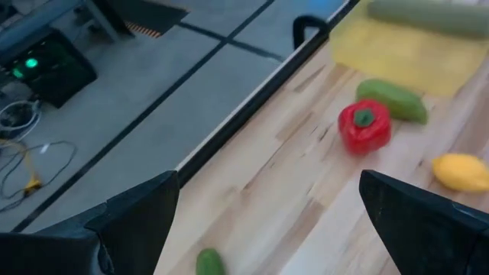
Q1. Of the green cucumber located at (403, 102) and the red pepper, which one is closer to the gripper's fingertips?
(a) the red pepper
(b) the green cucumber
A1. a

Q2. Give the horizontal direction the lemon has to move in to be centred in the image.
(a) left
(b) right
A2. a

Q3. Would the fingertips undershoot the lemon if the gripper advanced 0.3 metres?
(a) No
(b) Yes
A3. a

Q4. To get to the lemon, does the red pepper need to travel up or down in the frame?
(a) up
(b) down
A4. b

